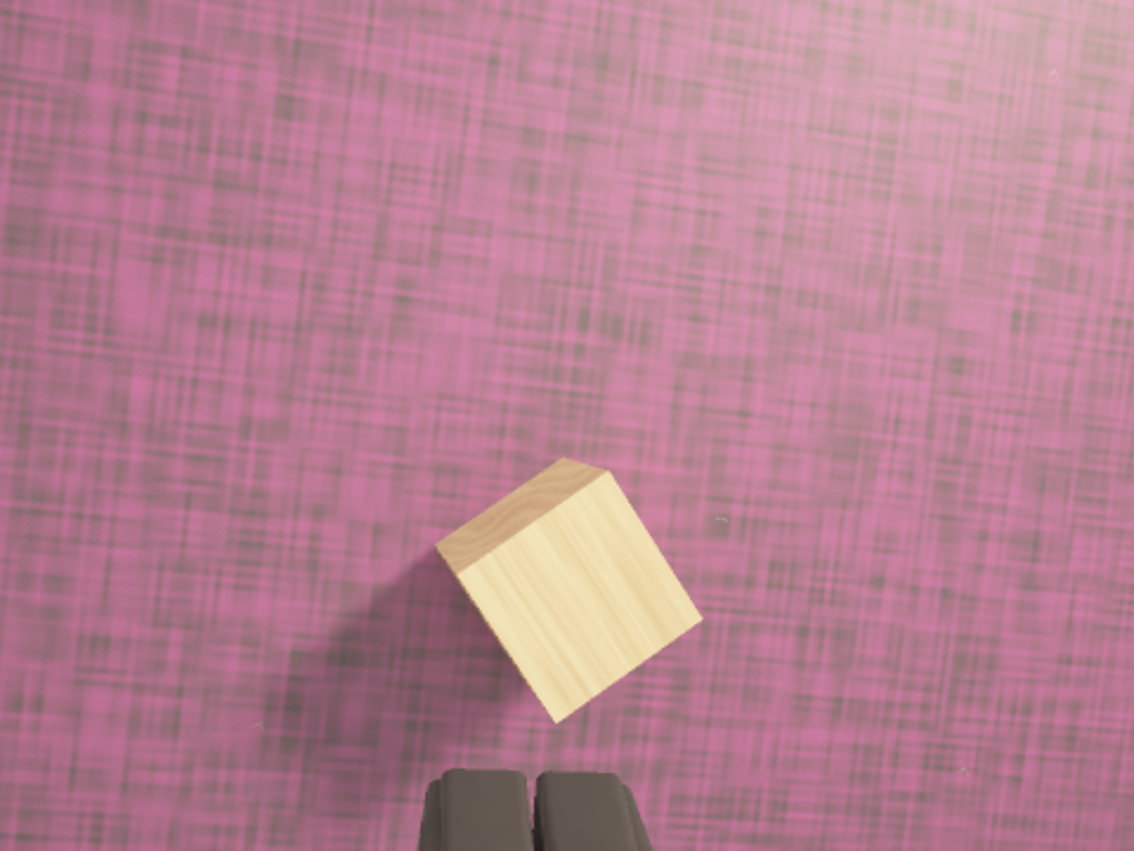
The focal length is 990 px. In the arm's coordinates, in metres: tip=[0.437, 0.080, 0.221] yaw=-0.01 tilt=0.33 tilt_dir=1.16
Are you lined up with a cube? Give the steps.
Cube: pixel (570, 582)
Where the gripper would land: (374, 510)
Offset right in the image ≈ 0.058 m
Offset up in the image ≈ -0.015 m
Image right, in the arm's axes = (cos(yaw), sin(yaw)) = (cos(-0.01), sin(-0.01)) = (1.000, -0.010)
Image up, in the arm's axes = (-sin(yaw), cos(yaw)) = (0.010, 1.000)
Move = offset right × image right + offset up × image up = 0.058 × (1.000, -0.010) + (-0.015) × (0.010, 1.000) = (0.058, -0.016) m
Goal = tip + move = (0.437, 0.080) + (0.058, -0.016) = (0.495, 0.064) m
Distance to move = √(0.058² + (-0.016)²) = 0.060 m
Lined up (within 0.02 m)? 0.060 ≥ 0.02, so no
